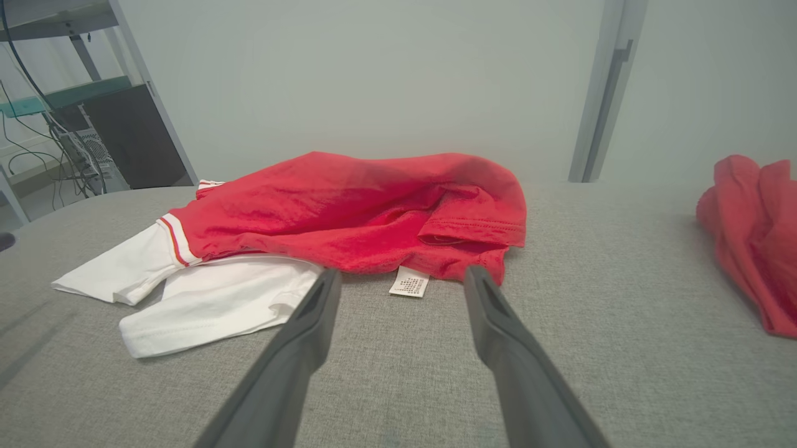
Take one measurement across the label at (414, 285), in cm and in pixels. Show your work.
True size ~ 2.4 cm
Edges: (396, 279), (425, 289)
Size in pixels = sqrt((425 - 396)**2 + (289 - 279)**2) = 31 px
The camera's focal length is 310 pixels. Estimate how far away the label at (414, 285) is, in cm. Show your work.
Depth = focal length * true size / size in pixels = 310 * 2.4 / 31 = 24.0 cm
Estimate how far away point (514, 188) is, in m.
0.254
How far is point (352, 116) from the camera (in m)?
0.678
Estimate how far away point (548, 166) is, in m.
0.663
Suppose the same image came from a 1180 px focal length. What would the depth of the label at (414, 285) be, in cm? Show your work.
Depth = focal length * true size / size in pixels = 1180 * 2.4 / 31 = 91.4 cm
